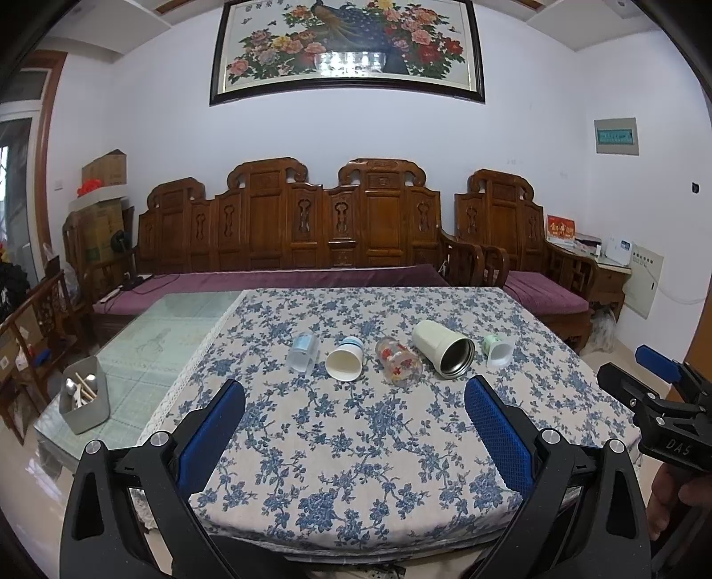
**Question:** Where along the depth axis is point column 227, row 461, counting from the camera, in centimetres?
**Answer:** ~33.0 centimeters.

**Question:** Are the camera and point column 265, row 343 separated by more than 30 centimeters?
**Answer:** Yes.

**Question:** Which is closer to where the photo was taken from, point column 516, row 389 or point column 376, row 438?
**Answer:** Point column 376, row 438.

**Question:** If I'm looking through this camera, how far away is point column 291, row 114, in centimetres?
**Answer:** ~136.1 centimeters.

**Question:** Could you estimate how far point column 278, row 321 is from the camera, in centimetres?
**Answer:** ~74.4 centimeters.

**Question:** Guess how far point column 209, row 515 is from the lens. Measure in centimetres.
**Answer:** ~24.0 centimeters.

